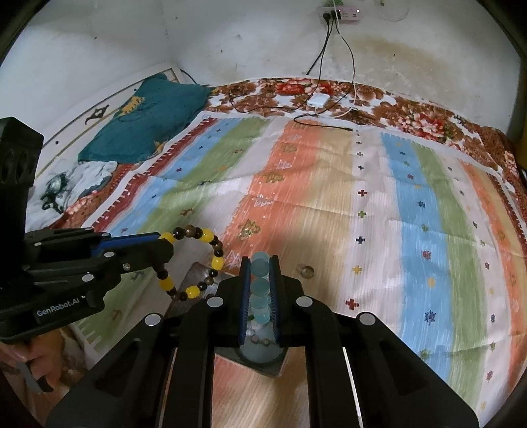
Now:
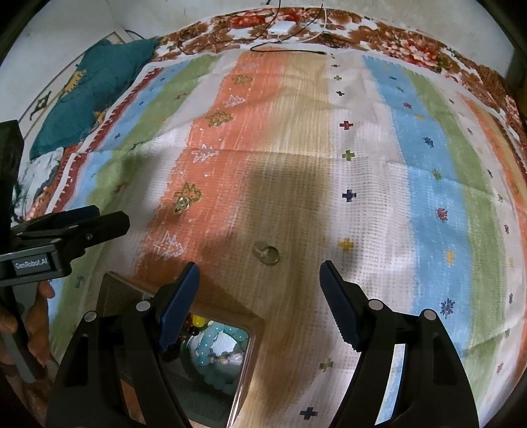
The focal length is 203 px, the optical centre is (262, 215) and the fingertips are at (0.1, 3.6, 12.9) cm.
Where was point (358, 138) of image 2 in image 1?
[370, 202]
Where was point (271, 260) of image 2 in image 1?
[308, 275]
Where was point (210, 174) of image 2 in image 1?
[267, 216]
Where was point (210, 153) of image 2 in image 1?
[267, 202]
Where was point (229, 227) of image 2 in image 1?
[281, 253]
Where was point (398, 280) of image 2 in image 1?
[391, 294]
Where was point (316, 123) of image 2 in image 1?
[342, 191]
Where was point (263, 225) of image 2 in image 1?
[303, 254]
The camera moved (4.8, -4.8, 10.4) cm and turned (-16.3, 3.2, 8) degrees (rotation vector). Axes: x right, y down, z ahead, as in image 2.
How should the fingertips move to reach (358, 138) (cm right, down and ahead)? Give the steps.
Same point in image 1: (370, 202)
Lens distortion: too large to triangulate
Depth by eye ≈ 23.9 cm
Right of the camera ≈ 12.9 cm
Down from the camera ≈ -10.5 cm
From the fingertips = (right, down, depth) − fingertips = (12.9, -10.5, 23.9) − (0.1, 3.6, 12.9) = (12.8, -14.1, 11.0) cm
Is that point where the fingertips would close? no
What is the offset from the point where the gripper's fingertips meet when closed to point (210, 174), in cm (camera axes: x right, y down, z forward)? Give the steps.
Same point in image 1: (267, 216)
Lens distortion: small
Corrected for the turn = (267, 216) rotated by (16.3, -3.2, -8) degrees = (252, 157)
Disparity in x = 252 − 210 = 42 px
Pixels from centre = 252 − 262 = -10 px
Depth = (focal length × move right − pixels from centre × move ahead) ÷ disparity = (203 × 4.8 − (-10) × 10.4) ÷ 42 = (974.4 − (-104)) ÷ 42 = 1078.4 ÷ 42 = 25.7 cm
Right of the camera ≈ -6.8 cm
Down from the camera ≈ -5.4 cm
From the fingertips = (right, down, depth) − fingertips = (-6.8, -5.4, 25.7) − (0.1, 3.6, 12.9) = (-6.9, -9.0, 12.8) cm
Is that point where the fingertips would close? no
